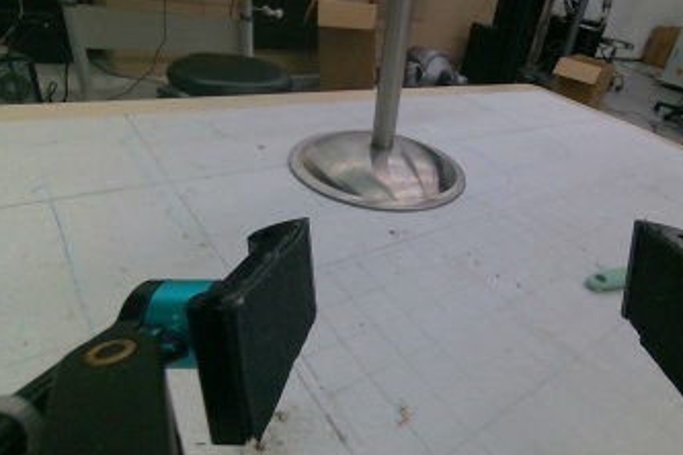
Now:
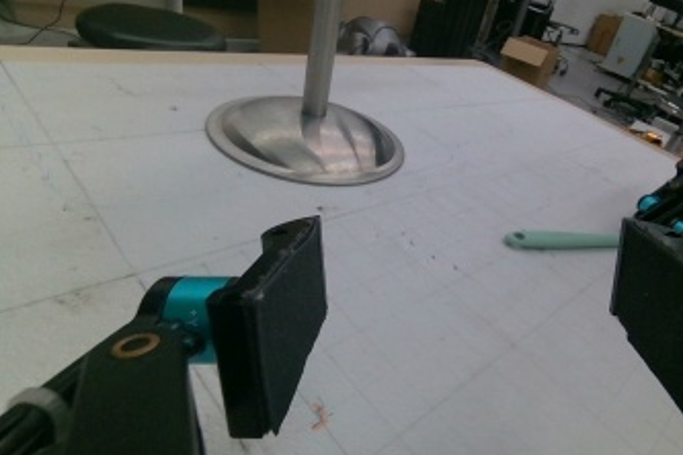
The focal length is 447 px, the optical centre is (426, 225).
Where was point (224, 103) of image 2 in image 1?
[302, 140]
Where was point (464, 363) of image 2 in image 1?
[530, 373]
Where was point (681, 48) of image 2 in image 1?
out of view
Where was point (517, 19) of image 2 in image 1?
[569, 38]
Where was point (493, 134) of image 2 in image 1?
[549, 156]
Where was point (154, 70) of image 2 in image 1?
[243, 114]
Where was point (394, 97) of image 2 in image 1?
[453, 126]
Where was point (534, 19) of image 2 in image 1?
[586, 37]
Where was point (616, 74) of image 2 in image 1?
[676, 87]
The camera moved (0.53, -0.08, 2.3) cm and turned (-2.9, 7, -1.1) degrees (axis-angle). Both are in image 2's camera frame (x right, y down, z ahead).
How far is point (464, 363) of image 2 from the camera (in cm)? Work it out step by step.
Match in image 1: (530, 373)
Lens distortion: small
With the camera's turn undone = (530, 373) rotated by (2.9, -7, 1.1) degrees = (470, 347)
Parallax in y = 347 - 363 = -16 px
Pixels from centre = 347 - 225 = 122 px
Depth = (focal length * move down - pixels from centre * move ahead) / parallax = (447 * (-0.08) - 122 * 2.3) / (-16) = (-35.76 - 280.6) / (-16) = -316.36 / (-16) = 19.8 cm
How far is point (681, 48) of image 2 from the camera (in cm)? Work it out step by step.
Match in image 1: out of view, so can't triangulate
Depth ~ 388.9 cm
